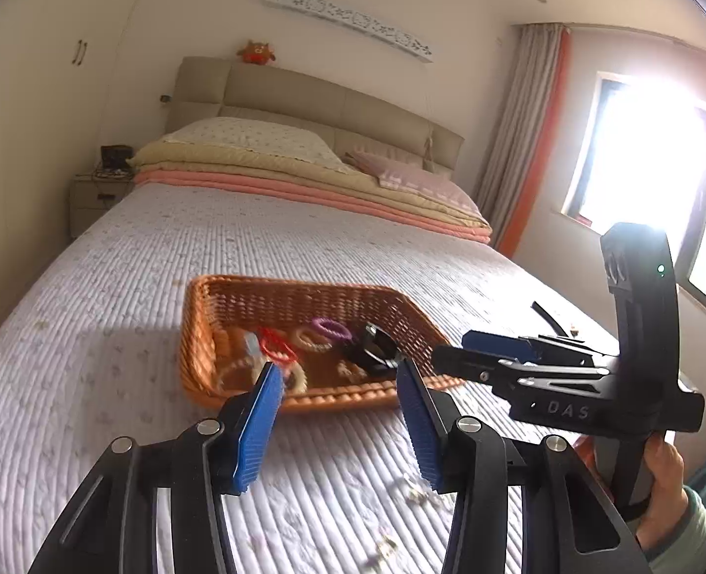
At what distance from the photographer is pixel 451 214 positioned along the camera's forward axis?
1.460 m

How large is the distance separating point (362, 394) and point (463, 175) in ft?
7.740

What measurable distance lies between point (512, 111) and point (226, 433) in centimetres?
268.4

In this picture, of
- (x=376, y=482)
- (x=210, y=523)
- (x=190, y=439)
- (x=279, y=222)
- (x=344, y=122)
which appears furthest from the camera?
(x=344, y=122)

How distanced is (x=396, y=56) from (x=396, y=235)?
1444 mm

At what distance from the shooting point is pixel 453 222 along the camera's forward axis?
1474mm

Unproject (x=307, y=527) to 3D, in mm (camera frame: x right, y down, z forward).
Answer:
(-31, 174, 169)

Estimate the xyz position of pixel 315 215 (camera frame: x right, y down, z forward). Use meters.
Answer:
(-0.123, -0.236, 0.982)

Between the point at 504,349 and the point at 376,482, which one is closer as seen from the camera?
the point at 504,349

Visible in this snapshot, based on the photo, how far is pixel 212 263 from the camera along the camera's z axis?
47.4 cm

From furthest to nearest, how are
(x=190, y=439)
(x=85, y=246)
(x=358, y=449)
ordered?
(x=85, y=246) > (x=358, y=449) > (x=190, y=439)

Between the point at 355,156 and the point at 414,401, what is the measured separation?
1544 millimetres

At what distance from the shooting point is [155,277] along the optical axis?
0.382 meters

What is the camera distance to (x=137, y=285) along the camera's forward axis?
34.9 centimetres

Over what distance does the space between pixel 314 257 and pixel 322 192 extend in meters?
0.597

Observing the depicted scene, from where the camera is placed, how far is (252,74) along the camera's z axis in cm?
126.8

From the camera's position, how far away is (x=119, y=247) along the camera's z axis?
16.40 inches

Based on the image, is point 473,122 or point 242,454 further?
point 473,122

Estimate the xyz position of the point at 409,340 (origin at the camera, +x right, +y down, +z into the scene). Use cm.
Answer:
(7.3, 6.8, 38.6)

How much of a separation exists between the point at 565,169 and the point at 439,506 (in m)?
2.296

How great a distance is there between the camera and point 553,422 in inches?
4.18

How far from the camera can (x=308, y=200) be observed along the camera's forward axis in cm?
112.6

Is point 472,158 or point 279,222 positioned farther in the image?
point 472,158
